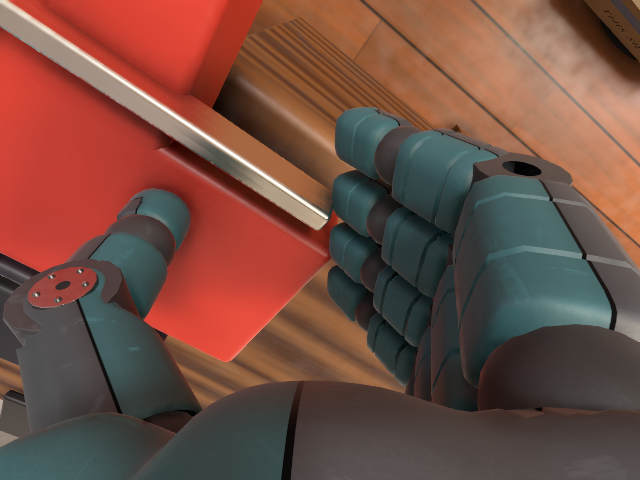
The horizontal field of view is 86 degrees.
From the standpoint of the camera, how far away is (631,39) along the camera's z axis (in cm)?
71.0

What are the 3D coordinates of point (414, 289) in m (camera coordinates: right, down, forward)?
(0.037, 0.020, 0.135)

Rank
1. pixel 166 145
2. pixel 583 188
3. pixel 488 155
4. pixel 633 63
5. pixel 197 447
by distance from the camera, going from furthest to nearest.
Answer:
pixel 583 188, pixel 633 63, pixel 166 145, pixel 488 155, pixel 197 447

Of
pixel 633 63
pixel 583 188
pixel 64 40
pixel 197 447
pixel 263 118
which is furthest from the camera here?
pixel 583 188

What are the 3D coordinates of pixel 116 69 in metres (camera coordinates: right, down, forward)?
(-0.078, -0.065, 0.132)

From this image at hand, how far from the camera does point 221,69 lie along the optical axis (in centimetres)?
17.0

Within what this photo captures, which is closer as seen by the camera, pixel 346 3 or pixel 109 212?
pixel 109 212

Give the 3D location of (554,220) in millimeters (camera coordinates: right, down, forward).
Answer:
(47, -4, 68)

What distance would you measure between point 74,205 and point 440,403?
202mm

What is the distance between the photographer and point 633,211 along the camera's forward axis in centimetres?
100.6

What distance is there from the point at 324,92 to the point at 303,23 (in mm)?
331

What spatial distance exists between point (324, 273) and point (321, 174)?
98mm

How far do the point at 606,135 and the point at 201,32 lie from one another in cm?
111.9

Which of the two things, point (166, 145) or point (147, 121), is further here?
point (166, 145)

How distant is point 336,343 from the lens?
37.0 centimetres

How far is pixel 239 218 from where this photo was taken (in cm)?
17.7

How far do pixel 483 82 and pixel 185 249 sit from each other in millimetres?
917

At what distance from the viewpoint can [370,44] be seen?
84.4 centimetres

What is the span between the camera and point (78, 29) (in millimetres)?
133

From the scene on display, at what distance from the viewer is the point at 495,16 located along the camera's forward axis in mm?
780

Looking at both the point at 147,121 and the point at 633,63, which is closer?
the point at 147,121

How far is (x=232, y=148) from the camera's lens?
14.4 cm

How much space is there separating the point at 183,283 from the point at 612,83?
107.8 centimetres
